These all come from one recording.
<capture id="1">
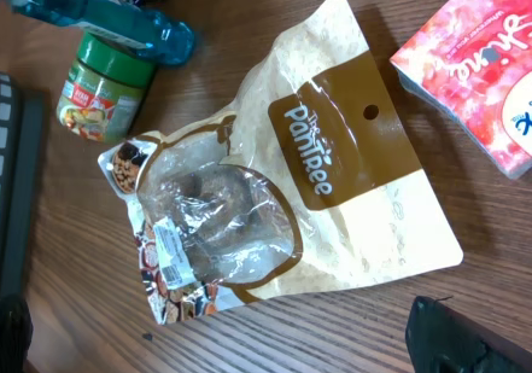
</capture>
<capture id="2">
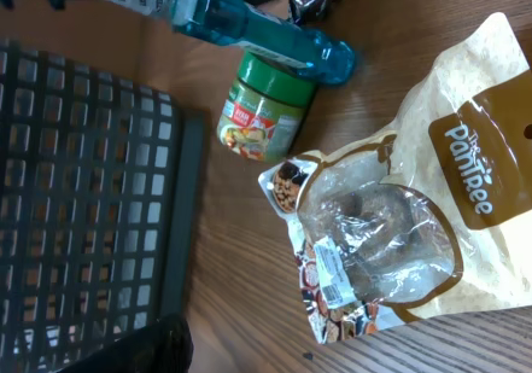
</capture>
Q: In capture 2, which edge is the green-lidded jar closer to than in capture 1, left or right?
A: Right.
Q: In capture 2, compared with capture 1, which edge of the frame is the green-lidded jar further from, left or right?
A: Left.
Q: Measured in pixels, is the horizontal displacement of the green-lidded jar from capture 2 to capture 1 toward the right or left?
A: Left.
